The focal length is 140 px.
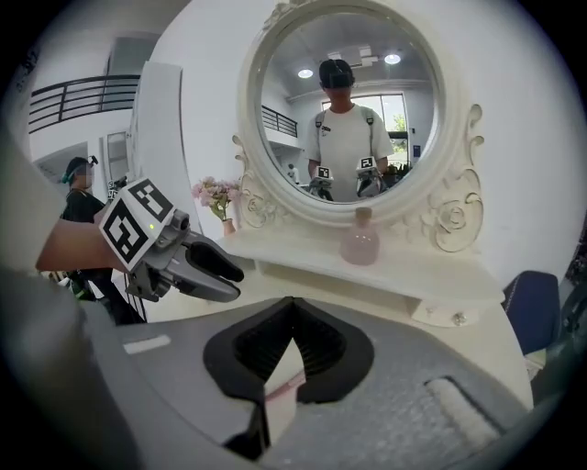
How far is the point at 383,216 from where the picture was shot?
25.5cm

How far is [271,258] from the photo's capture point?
318mm

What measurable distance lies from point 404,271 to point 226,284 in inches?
11.91

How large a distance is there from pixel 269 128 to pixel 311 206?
0.859ft

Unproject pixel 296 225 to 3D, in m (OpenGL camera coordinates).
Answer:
(0.009, 0.021, -0.388)

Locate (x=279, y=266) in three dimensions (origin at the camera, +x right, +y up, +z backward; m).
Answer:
(-0.045, -0.108, -0.432)

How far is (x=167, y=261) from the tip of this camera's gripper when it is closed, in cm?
13.8

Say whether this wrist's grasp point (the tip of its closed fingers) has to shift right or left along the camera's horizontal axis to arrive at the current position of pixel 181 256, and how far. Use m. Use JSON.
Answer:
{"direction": "left", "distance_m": 0.131}

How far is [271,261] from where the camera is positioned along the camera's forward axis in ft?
1.035

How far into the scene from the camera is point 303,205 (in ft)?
1.104

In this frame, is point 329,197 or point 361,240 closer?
point 361,240

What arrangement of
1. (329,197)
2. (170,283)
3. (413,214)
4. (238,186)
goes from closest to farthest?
(170,283) < (413,214) < (329,197) < (238,186)

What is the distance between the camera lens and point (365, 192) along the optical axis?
0.288m

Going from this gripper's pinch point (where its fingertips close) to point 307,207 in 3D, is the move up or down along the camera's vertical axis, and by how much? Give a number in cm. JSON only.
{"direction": "up", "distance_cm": 11.4}

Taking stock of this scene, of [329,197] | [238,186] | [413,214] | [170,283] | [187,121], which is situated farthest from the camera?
[187,121]

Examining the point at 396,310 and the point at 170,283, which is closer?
the point at 170,283

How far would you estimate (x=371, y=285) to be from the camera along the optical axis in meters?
0.214

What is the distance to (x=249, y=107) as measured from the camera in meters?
0.306

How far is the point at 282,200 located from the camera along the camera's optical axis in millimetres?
362

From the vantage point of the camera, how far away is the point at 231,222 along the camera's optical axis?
1.736ft

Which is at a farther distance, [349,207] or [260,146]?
[260,146]

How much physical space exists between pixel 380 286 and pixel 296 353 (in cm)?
18.4

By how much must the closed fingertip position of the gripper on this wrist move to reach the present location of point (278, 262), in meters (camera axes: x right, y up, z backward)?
(-0.027, -0.014, -0.202)

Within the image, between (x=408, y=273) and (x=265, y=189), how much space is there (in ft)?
1.316

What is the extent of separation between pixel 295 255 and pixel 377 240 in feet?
0.586

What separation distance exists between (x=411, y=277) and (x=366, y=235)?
0.378ft

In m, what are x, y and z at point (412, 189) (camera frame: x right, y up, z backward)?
(0.226, 0.082, -0.210)
